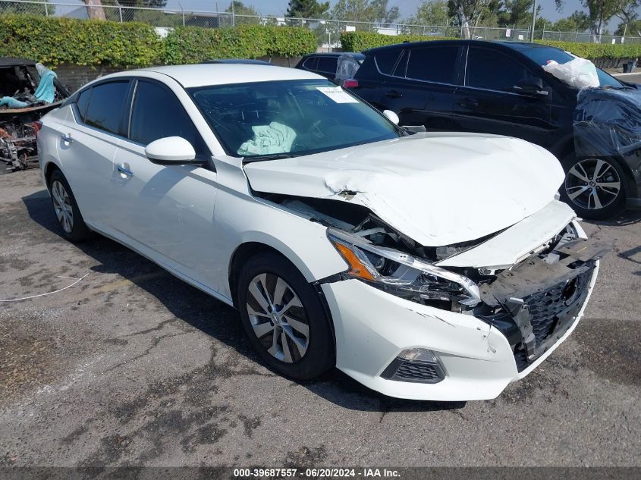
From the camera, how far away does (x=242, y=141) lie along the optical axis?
3453mm

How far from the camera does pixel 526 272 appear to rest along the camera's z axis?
9.08 ft

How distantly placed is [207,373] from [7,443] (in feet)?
3.46

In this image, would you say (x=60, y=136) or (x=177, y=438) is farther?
(x=60, y=136)

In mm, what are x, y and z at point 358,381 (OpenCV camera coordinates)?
(195, 729, 2738)

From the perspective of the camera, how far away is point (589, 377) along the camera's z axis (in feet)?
10.0

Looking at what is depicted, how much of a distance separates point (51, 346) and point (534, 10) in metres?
29.2

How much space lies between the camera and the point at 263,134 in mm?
3557

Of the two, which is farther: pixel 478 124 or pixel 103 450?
pixel 478 124

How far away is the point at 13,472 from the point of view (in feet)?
8.13

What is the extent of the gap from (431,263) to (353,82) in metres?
5.65

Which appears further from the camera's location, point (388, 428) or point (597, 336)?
point (597, 336)

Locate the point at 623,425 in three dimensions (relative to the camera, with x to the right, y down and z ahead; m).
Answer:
(1.52, 0.93, 2.67)

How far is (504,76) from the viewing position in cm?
627

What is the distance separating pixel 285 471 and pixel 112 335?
1.81 meters

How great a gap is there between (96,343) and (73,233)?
2.02 m

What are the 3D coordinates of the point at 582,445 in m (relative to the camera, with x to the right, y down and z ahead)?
(1.25, 0.98, 2.54)

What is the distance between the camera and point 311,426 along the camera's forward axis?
272cm

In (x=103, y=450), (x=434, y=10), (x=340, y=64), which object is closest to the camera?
(x=103, y=450)

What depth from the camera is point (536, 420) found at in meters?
2.72

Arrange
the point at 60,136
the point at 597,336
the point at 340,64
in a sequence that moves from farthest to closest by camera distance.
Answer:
the point at 340,64, the point at 60,136, the point at 597,336

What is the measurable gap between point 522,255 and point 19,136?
892 cm

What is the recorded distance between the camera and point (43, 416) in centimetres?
286
